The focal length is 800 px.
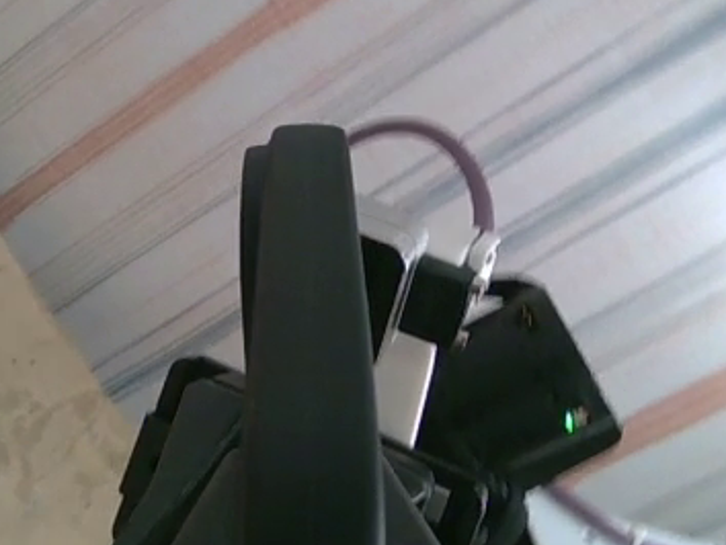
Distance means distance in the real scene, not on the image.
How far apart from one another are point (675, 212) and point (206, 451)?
65.2 cm

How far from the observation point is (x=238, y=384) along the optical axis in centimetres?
23.1

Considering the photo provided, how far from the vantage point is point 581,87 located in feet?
2.42

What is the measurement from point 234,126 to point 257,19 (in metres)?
0.10

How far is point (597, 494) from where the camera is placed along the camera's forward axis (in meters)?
0.83

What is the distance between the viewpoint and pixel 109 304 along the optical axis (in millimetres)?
822

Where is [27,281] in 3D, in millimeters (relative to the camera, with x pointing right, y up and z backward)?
(-322, -9, -743)

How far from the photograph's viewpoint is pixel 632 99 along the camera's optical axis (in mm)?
737

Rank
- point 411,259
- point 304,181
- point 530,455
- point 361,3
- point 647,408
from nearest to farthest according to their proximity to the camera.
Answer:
point 304,181
point 411,259
point 530,455
point 361,3
point 647,408

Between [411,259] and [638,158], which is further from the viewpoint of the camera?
[638,158]

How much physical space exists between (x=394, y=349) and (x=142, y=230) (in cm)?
61.5

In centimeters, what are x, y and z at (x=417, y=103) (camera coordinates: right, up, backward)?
(5.0, 16.0, -75.1)

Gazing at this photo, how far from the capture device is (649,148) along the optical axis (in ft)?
2.45

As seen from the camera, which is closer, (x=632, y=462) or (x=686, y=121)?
(x=686, y=121)

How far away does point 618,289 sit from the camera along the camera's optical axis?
78.1 centimetres

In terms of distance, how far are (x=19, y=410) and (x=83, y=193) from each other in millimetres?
245

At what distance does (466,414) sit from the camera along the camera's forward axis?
32.7 cm

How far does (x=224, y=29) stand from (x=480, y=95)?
25.1cm

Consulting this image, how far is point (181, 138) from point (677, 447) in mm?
569

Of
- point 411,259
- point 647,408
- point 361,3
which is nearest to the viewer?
point 411,259

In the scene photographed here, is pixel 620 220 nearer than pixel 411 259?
No

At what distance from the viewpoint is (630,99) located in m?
0.74

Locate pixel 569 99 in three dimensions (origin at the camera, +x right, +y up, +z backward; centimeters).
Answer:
(18.7, 16.0, -74.1)
